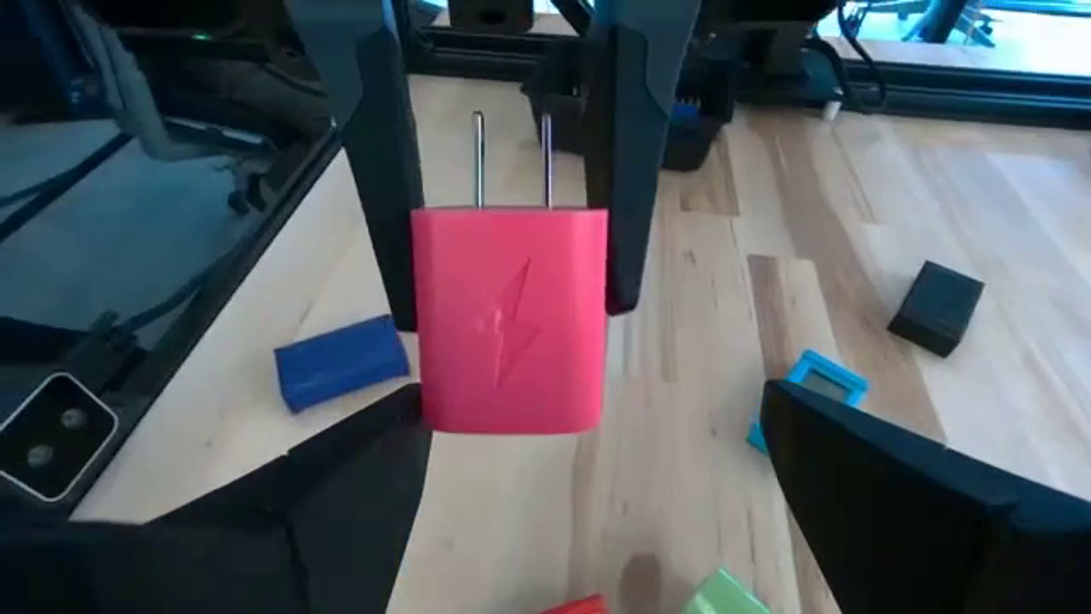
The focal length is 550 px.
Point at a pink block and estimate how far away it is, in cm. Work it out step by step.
Location: (508, 263)
Endpoints: (509, 208), (509, 432)
Apparent span = 432 − 208 = 224 px
True span ≈ 3.8 cm
Depth = focal length × true span ÷ apparent span = 550 × 3.8 ÷ 224 = 9.3 cm
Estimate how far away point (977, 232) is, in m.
0.398
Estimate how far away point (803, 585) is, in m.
0.231
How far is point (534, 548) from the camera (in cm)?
23.9
